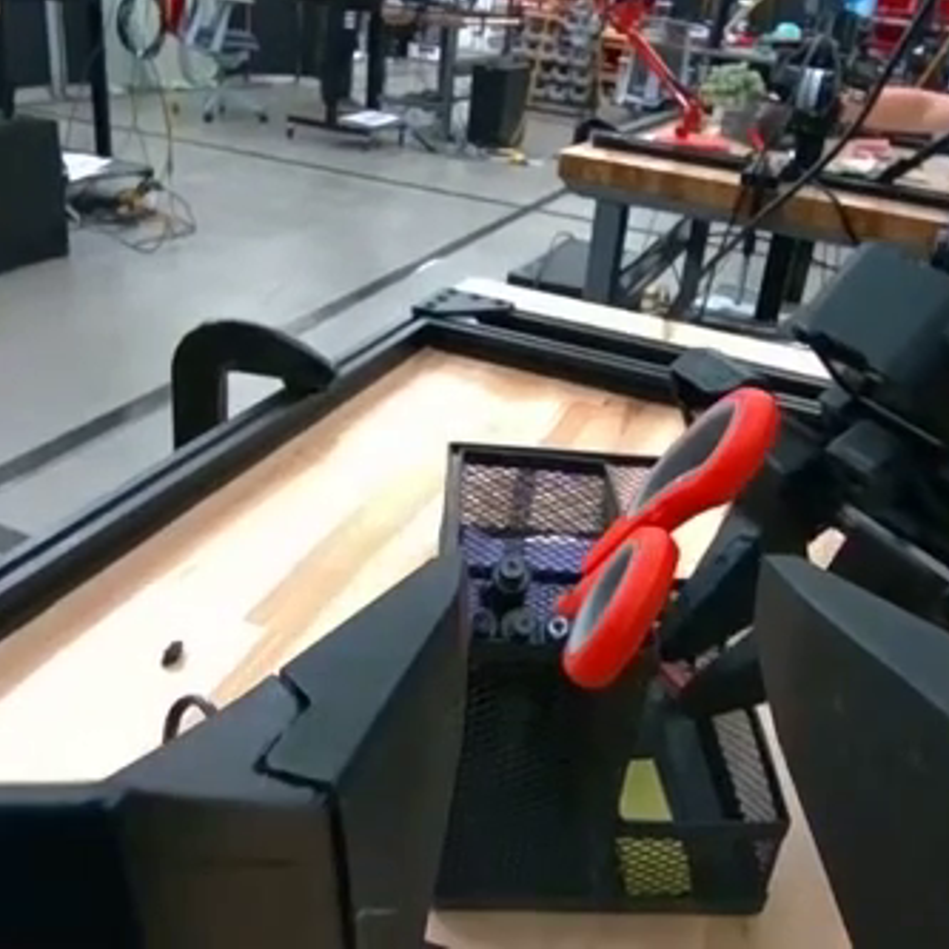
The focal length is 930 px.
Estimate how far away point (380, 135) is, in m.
5.42
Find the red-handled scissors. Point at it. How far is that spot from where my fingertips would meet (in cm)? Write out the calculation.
Where the fingertips would meet: pixel (627, 604), depth ≈ 11.0 cm
Red-handled scissors: pixel (716, 454), depth ≈ 20.5 cm
Ahead = object depth − fingertip depth = 20.5 − 11.0 = 9.5 cm
Right of the fingertips ≈ 2.9 cm
Down from the fingertips ≈ -1.7 cm
Total distance = √(ahead² + right² + down²) = √(9.5² + 2.9² + (-1.7)²) = 10.1 cm
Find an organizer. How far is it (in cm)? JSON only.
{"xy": [565, 787], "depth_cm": 25.4}
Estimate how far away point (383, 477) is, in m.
0.50
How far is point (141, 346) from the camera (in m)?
2.66
